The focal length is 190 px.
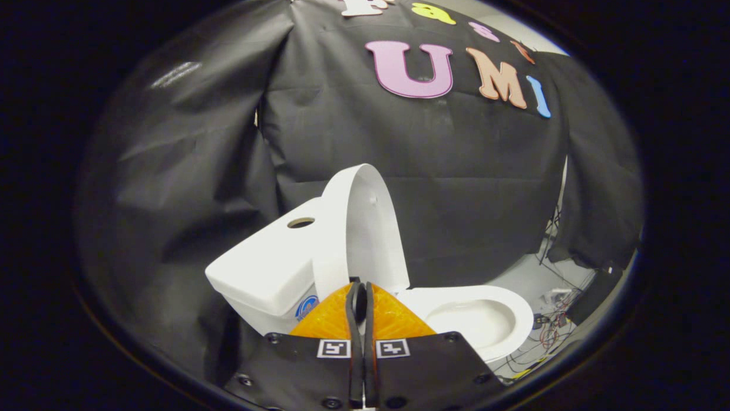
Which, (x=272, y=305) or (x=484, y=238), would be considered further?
(x=484, y=238)

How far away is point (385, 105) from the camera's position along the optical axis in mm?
538

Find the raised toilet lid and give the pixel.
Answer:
[365, 222]

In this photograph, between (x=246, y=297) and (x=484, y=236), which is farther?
(x=484, y=236)

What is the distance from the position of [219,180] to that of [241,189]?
84 mm

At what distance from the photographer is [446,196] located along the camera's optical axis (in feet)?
2.098

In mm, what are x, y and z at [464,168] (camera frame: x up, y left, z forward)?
(151, -351, 609)

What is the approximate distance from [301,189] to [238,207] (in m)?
0.241

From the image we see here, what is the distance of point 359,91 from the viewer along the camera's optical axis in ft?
1.700

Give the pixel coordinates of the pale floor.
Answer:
(532, 281)

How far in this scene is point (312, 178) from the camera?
0.601 m

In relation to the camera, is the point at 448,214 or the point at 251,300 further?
the point at 448,214

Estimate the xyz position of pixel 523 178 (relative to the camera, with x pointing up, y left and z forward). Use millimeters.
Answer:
(142, -688, 624)

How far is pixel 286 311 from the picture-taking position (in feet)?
0.466

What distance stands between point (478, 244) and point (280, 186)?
818mm

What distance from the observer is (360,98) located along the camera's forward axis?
1.731 ft

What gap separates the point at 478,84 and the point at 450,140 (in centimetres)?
31.5

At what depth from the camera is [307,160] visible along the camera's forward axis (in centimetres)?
58.0

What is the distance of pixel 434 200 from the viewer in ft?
2.113

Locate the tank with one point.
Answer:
(267, 270)

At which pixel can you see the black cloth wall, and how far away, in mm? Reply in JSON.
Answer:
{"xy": [456, 187], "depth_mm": 630}

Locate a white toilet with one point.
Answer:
[479, 320]
